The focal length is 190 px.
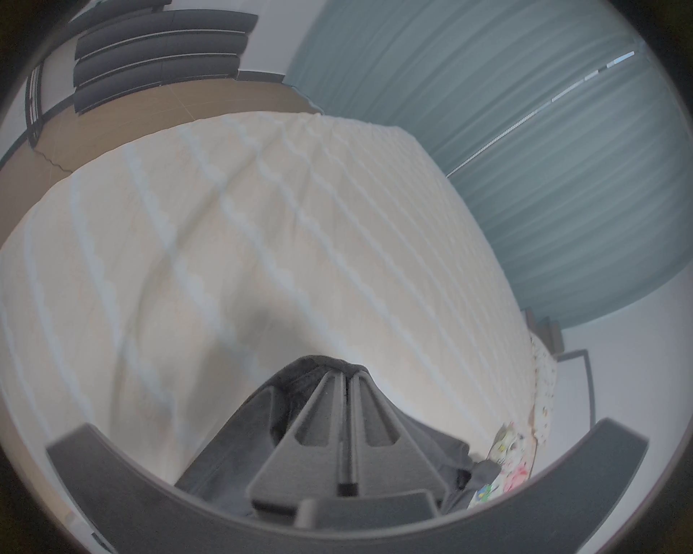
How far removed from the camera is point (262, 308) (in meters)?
0.161

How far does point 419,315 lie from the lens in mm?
284

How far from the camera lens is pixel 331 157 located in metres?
0.308

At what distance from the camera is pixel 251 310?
154 millimetres

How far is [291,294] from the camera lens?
182 mm

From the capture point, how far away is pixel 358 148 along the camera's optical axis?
0.388 metres

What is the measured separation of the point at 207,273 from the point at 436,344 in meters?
0.331

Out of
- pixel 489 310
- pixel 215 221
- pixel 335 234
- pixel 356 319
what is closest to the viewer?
pixel 215 221

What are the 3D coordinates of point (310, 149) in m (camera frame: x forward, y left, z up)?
(0.285, 0.060, 0.223)

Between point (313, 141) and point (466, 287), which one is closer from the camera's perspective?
point (313, 141)

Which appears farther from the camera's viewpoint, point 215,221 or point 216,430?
point 215,221

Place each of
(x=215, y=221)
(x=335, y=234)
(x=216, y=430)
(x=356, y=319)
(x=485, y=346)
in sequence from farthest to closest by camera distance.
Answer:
(x=485, y=346) → (x=335, y=234) → (x=356, y=319) → (x=215, y=221) → (x=216, y=430)

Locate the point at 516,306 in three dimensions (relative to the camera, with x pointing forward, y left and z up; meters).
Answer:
(0.911, -1.073, -0.183)

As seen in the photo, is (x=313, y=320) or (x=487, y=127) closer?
(x=313, y=320)

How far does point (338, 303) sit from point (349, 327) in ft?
0.097

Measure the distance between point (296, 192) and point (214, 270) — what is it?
14.6 centimetres

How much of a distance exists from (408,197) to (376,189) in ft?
0.398

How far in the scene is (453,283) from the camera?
402 millimetres

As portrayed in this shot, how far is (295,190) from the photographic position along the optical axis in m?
0.232

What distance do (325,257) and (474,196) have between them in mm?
1351

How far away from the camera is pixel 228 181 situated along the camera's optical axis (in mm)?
179

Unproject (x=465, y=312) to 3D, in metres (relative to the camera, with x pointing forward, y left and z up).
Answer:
(0.394, -0.285, -0.084)

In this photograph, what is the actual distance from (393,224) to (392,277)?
118mm
